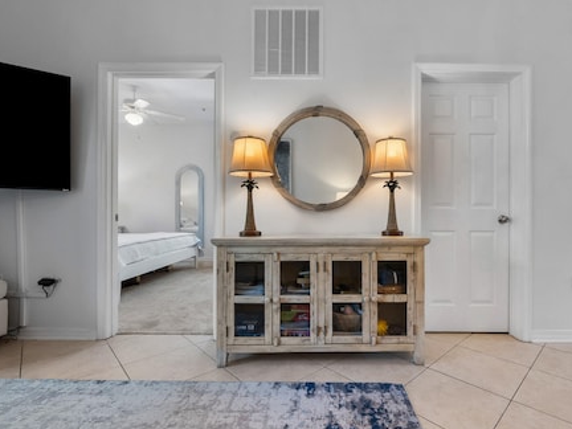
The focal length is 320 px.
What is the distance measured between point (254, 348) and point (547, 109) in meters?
2.72

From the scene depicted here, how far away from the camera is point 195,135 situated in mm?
6292

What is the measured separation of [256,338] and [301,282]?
1.45ft

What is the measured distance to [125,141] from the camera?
254 inches

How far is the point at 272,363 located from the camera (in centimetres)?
206

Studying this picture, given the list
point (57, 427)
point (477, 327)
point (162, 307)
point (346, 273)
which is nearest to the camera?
point (57, 427)

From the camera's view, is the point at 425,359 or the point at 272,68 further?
the point at 272,68

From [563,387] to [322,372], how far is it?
135 centimetres

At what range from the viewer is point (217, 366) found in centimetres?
207

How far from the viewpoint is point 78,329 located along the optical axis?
8.56ft

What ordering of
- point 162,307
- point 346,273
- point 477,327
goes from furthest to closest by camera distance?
1. point 162,307
2. point 477,327
3. point 346,273

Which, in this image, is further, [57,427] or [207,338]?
[207,338]

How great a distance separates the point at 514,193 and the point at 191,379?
2604 millimetres

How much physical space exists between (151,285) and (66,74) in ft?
8.54

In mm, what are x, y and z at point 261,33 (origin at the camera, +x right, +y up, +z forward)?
(-167, 1368, 2469)

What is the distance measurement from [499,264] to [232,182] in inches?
86.6

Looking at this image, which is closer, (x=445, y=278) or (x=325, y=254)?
(x=325, y=254)

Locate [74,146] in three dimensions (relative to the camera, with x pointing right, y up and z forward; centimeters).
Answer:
(-157, 51, 264)

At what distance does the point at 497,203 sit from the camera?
7.77 ft

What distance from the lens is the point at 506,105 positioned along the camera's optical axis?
2353mm

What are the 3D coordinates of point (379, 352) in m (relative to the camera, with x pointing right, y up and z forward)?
(0.65, -0.96, 2.13)

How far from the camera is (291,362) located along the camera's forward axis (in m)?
2.06

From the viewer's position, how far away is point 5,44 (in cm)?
270
